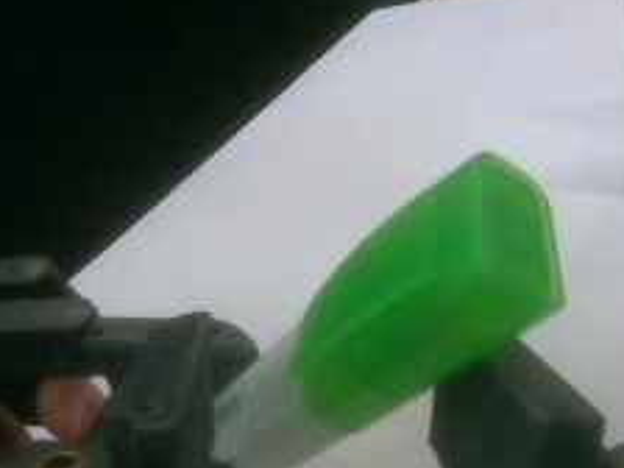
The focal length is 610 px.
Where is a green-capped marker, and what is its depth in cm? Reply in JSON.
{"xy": [444, 282], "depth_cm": 6.7}
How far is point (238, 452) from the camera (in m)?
0.112
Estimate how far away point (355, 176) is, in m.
0.374
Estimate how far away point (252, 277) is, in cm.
35.2
